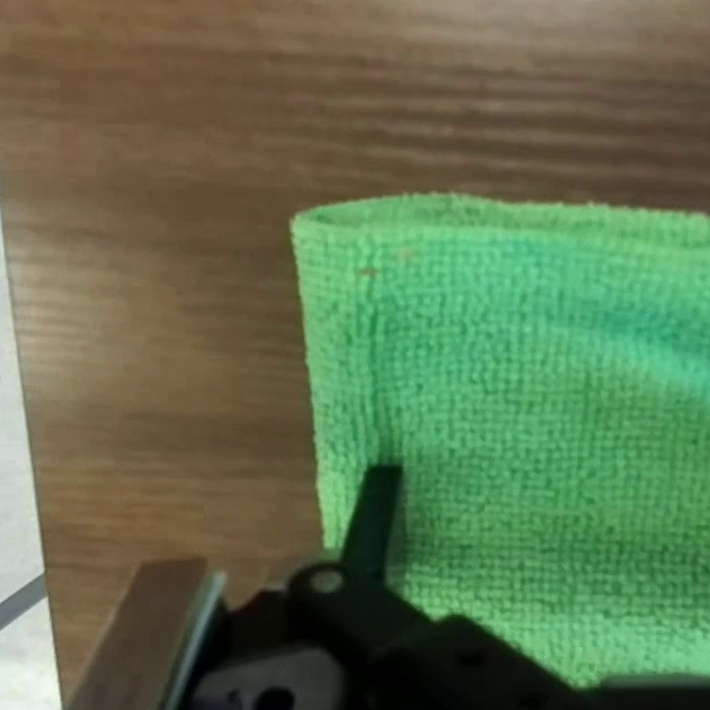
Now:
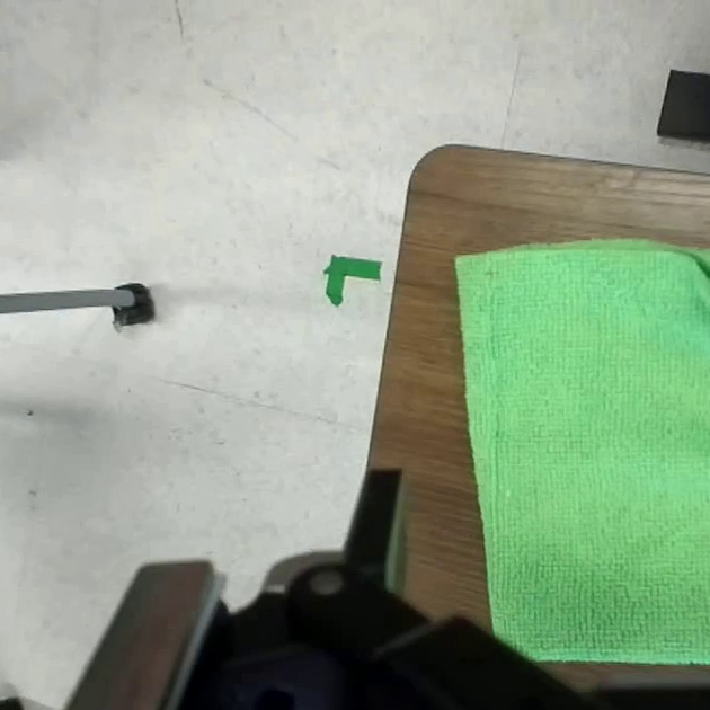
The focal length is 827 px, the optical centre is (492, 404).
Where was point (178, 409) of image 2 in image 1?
out of view
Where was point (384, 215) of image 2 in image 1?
out of view
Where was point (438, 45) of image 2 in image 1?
out of view
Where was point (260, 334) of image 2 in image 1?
hidden
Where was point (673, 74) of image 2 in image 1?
out of view
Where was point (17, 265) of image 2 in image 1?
out of view
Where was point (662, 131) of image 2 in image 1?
out of view
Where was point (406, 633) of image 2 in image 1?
on the gripper
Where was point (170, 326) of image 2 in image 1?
out of view
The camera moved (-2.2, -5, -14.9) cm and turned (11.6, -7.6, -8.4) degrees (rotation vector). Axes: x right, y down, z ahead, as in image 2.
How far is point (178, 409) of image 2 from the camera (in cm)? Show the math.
In image 1: out of view, so can't triangulate
Depth ≈ 114.5 cm
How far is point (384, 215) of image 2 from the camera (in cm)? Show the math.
In image 1: out of view, so can't triangulate
Depth ≈ 104.6 cm
